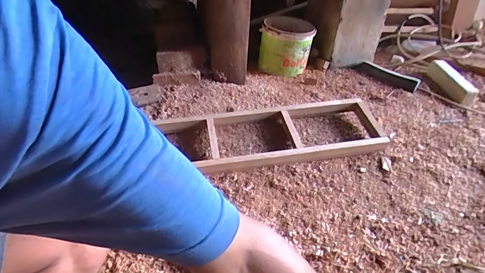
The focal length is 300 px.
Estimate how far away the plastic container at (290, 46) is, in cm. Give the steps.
Edges: (286, 16), (286, 76)
True size ≈ 21.0 cm
Size in pixels = 76 − 16 = 60 px
Distance from the camera = focal length × true size ÷ size in pixels = 300 × 21.0 ÷ 60 = 105.0 cm
